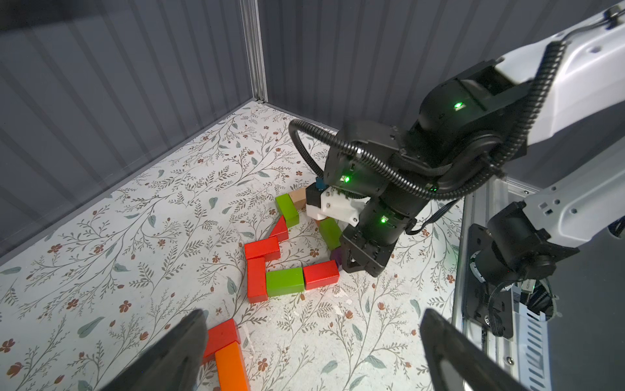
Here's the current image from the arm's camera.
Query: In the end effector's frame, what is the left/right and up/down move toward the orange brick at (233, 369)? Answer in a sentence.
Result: The alignment correction needed for the orange brick at (233, 369) in the tool frame is 100 mm to the left and 223 mm down.
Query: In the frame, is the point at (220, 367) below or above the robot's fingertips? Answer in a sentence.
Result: The point at (220, 367) appears below the robot's fingertips in the frame.
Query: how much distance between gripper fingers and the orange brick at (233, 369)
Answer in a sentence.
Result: The gap from the gripper tips to the orange brick at (233, 369) is around 262 mm.
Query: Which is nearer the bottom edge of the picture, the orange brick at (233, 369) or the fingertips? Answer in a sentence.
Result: The orange brick at (233, 369) is nearer the bottom of the picture than the fingertips.
